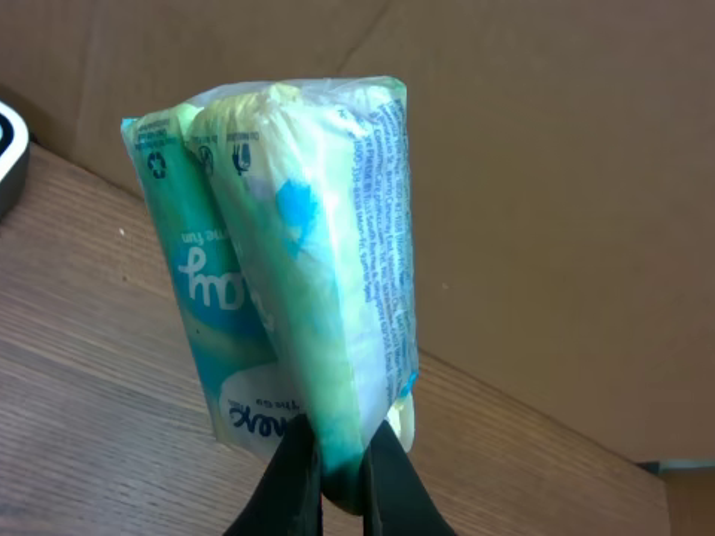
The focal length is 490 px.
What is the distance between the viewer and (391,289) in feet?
0.277

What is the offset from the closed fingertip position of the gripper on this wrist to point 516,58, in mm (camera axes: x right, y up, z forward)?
(88, 149, 169)

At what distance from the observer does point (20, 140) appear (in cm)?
32.4

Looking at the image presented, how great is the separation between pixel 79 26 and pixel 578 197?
13.93 inches

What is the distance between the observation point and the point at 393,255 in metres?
0.085

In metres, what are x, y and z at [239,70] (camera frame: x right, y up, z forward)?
(-0.078, 0.130, 0.315)

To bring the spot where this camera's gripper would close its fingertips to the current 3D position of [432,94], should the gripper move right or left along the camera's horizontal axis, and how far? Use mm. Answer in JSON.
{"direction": "right", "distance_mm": 46}

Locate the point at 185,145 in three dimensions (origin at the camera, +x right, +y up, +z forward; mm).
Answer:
(-28, 20, 79)

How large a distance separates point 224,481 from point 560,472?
0.414 m

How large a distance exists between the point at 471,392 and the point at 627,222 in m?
0.292

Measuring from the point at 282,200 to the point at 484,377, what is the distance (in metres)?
0.534

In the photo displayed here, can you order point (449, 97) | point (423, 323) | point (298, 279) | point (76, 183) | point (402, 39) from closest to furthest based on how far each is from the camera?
point (298, 279), point (402, 39), point (449, 97), point (76, 183), point (423, 323)

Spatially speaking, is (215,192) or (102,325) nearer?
(215,192)

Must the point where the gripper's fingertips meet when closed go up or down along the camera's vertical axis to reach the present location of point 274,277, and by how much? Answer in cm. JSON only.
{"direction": "up", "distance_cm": 3.3}

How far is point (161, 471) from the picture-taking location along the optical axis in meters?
0.366

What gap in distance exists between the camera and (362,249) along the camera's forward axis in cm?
7.7

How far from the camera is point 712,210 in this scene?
0.308 metres

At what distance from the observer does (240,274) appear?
87 mm

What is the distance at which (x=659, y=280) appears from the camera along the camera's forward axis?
370 mm

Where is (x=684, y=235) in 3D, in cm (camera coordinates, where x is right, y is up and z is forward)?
(22.5, 2.2, 33.0)

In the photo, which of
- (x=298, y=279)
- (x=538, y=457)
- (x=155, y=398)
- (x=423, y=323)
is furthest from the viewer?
(x=538, y=457)

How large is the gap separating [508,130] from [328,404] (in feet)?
0.876

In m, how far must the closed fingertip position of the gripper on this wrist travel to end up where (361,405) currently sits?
0.021

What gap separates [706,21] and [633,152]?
0.256 feet

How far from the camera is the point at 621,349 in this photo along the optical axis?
454mm
